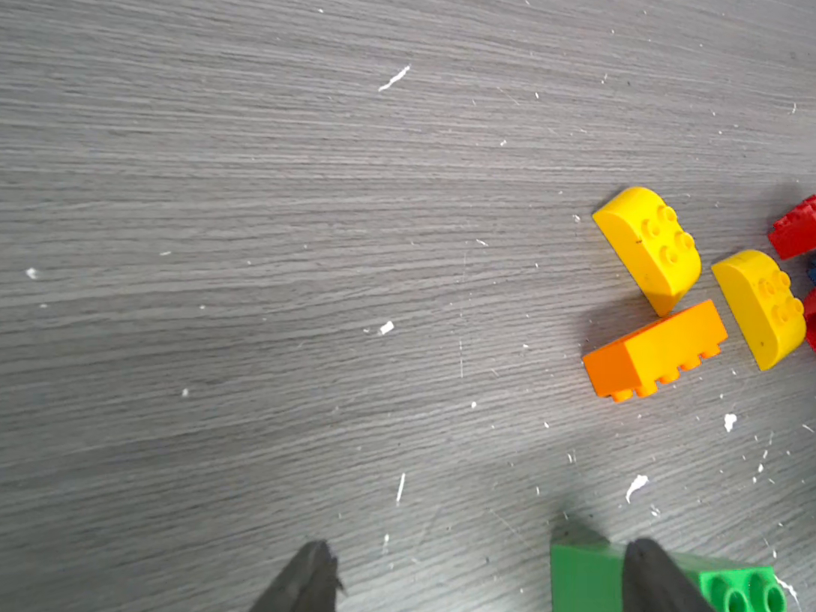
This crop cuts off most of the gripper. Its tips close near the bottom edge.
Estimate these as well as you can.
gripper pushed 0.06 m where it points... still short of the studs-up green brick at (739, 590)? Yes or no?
no
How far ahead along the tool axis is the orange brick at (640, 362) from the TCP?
Measured along the approach axis, the fingertips are short of the orange brick at (640, 362) by 11.5 cm.
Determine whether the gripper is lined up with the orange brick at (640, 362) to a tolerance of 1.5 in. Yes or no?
no
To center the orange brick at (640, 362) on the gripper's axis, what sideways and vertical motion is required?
The sideways and vertical offset from the gripper's axis to the orange brick at (640, 362) is 7.2 cm right and 3.5 cm down.
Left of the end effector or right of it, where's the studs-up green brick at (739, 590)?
Relative to the end effector, the studs-up green brick at (739, 590) falls on the right.
